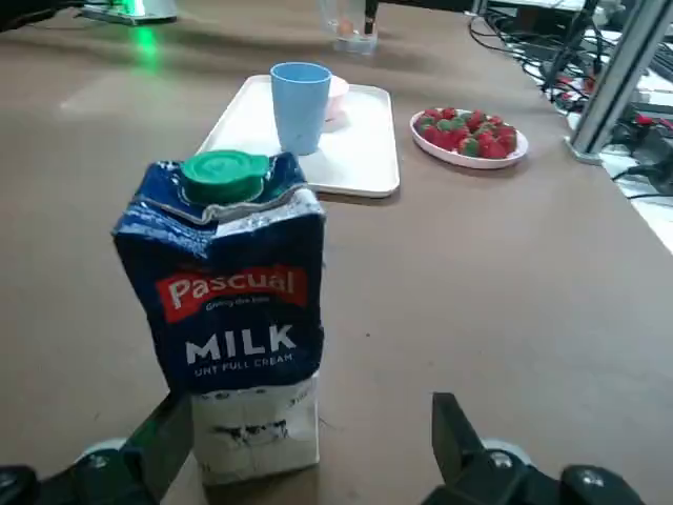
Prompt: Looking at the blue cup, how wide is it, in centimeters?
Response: 6.7 centimetres.

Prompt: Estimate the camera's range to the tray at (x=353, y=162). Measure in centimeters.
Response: 56.4 centimetres.

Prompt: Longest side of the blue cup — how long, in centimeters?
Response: 12.3 centimetres.

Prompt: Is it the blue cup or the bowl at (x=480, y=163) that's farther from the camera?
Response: The bowl.

